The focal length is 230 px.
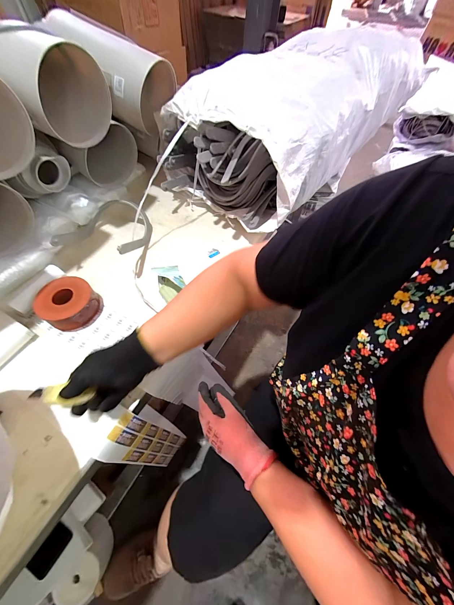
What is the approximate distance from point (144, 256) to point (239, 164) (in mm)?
312

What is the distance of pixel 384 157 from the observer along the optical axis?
169.3 cm

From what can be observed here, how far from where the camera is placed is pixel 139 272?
540 millimetres

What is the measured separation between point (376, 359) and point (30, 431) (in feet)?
1.584

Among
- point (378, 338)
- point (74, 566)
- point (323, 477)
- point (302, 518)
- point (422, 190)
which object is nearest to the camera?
point (422, 190)

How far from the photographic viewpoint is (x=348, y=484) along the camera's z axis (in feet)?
0.697

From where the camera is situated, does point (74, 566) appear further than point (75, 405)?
Yes

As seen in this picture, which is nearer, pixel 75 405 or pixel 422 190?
pixel 422 190

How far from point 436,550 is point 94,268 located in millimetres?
640

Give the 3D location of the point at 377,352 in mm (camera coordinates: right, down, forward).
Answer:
(124, 41, 189)

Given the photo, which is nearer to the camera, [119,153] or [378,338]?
[378,338]

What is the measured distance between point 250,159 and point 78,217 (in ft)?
1.466

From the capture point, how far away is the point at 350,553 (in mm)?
245

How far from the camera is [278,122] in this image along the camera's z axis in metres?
0.440

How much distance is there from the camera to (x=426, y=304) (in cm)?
16.2

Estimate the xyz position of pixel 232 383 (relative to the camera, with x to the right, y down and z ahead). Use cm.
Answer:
(2.1, 29.9, 84.6)

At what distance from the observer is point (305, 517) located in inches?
10.84

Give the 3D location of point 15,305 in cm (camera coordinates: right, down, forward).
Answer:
(-40.6, 0.5, 44.0)

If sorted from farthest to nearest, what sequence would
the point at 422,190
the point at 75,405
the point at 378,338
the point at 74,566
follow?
the point at 74,566
the point at 75,405
the point at 378,338
the point at 422,190

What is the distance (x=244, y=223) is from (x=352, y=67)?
1.582 feet

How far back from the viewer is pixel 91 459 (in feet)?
1.138

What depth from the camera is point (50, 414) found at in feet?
1.213

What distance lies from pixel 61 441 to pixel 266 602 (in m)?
0.683
